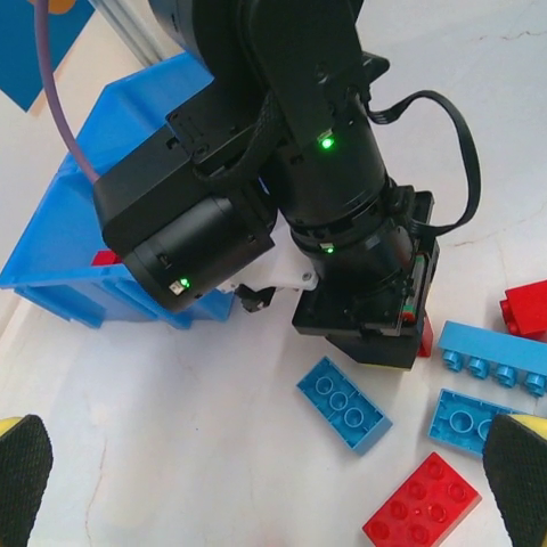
Suppose a toss meant for the red lego at (x=435, y=498) hit the light blue lego at (x=352, y=415) instead. Did it go wide to the right or left of the target, as seen by the camera?
left
Does nudging the light blue lego at (x=352, y=415) on its left side, as the camera sees it, move it closer or farther, relative to the red lego at (x=435, y=498)?
closer
